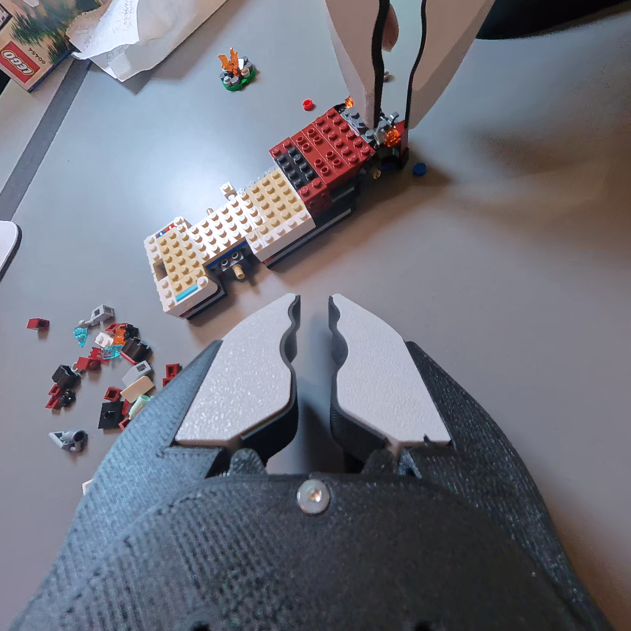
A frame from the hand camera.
**The surface at column 504, row 381 vs the surface at column 228, row 99, which is nearer the lens?**
the surface at column 504, row 381

**Need depth of the surface at column 212, row 355 from the camera. Give it in cm. Round it. Spell it out.**
nine centimetres

**Tell me the distance from the camera to the surface at column 195, row 265. Give it in cm. Round it. Spell it out.**
seventeen centimetres

**What's the distance between the surface at column 212, row 355 and the surface at column 595, row 125 in cm? Round it. Spell it out.**
twenty-three centimetres

**What's the depth of the surface at column 227, row 243 in this frame in cm? Round it. Spell it out.**
sixteen centimetres

**Estimate depth: the surface at column 595, row 125. Give it in cm. Round it. Spell it out.**
fourteen centimetres

**What's the as-the-crow-flies distance from the surface at column 409, row 293 to the surface at column 227, row 243 in cm? Round it. Spell it out.**
eleven centimetres

